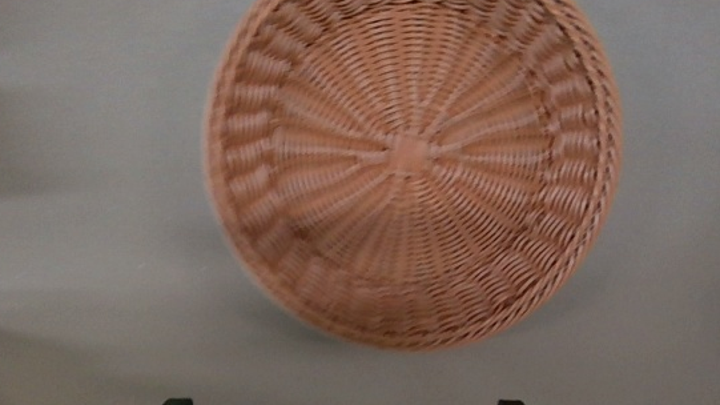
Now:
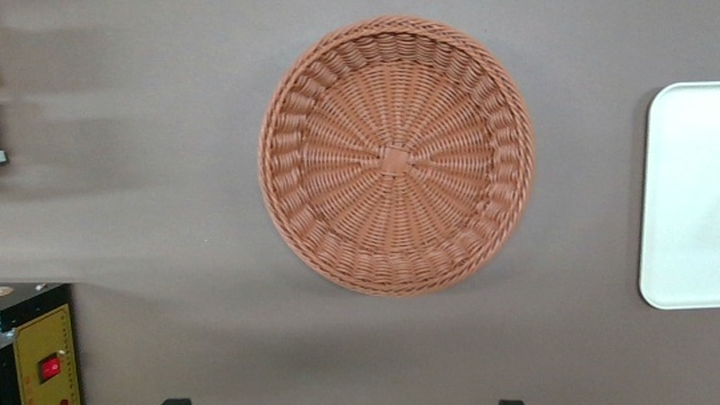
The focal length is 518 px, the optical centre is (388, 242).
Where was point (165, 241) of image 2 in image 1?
[84, 267]
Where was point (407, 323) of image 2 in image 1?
[424, 376]
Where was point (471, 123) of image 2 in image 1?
[522, 97]
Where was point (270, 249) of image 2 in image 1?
[232, 278]
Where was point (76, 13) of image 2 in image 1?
out of view
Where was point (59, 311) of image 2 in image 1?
out of view
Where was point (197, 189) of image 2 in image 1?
[125, 194]
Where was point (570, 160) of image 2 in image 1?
[660, 151]
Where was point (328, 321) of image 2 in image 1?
[314, 374]
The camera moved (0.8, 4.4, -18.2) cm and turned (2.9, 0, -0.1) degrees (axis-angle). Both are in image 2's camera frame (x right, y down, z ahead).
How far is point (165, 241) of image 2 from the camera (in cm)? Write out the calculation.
Match in image 1: (84, 267)
Lens distortion: small
With the camera's turn undone = (84, 267) rotated by (-2.9, 0, 0.1) degrees = (83, 293)
Disparity in x = 83 - 165 = -82 px
Pixels from centre = 83 - 388 = -305 px
Depth = (focal length * move right - pixels from centre * move ahead) / disparity = (518 * 0.8 - (-305) * (-18.2)) / (-82) = (414.4 - 5551) / (-82) = -5136.6 / (-82) = 62.6 cm
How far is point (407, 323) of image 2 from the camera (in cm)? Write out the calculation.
Match in image 1: (424, 376)
Lens distortion: small
With the camera's turn undone = (424, 376) rotated by (-2.9, 0, 0.1) degrees = (424, 404)
Disparity in y = 404 - 323 = 81 px
Pixels from centre = 404 - 242 = 162 px
Depth = (focal length * move down - pixels from centre * move ahead) / disparity = (518 * 4.4 - 162 * (-18.2)) / 81 = (2279.2 - (-2948.4)) / 81 = 5227.6 / 81 = 64.5 cm
